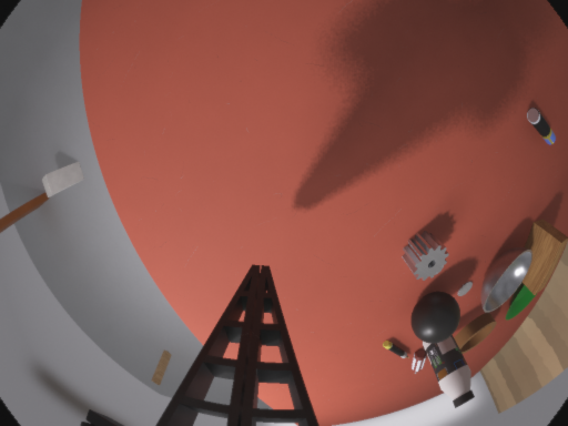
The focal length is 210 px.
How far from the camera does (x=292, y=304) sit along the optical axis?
0.613ft

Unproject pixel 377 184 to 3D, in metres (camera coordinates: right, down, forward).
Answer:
(0.066, -0.020, 0.136)

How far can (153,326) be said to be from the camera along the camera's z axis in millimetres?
1601

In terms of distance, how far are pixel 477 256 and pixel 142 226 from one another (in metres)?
0.347

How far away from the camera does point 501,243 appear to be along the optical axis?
157 mm

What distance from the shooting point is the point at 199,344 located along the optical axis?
1654mm

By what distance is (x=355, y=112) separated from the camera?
0.384ft

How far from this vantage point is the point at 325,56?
103 millimetres

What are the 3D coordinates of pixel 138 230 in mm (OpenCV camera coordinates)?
(-132, 16, 158)

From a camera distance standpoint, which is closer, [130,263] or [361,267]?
[361,267]

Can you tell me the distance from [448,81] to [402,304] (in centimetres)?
21.6

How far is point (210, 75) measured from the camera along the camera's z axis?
109mm

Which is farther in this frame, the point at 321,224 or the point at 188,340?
the point at 188,340

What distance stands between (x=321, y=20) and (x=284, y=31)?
0.082 ft

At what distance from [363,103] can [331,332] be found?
224 mm

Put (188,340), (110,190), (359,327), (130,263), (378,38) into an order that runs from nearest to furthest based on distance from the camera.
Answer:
1. (378,38)
2. (110,190)
3. (359,327)
4. (130,263)
5. (188,340)

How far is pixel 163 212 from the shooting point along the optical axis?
0.492 ft
